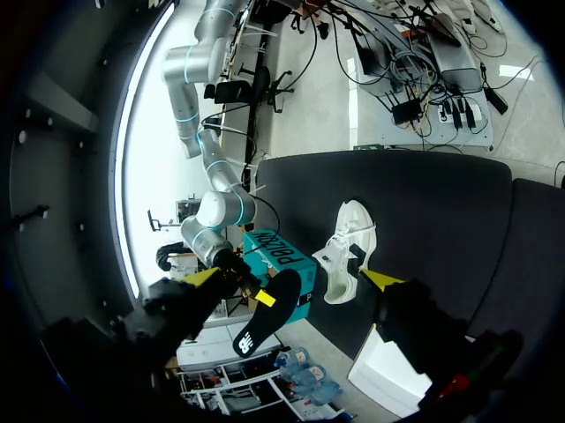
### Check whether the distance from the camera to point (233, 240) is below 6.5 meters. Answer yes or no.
yes

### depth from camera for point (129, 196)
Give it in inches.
approximately 93.8 inches

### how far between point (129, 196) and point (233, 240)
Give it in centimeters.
approximately 219.3 centimeters

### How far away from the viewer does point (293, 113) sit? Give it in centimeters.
approximately 218.1 centimeters

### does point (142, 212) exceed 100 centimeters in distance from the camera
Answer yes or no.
yes

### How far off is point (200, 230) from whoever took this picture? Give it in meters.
approximately 0.496 meters

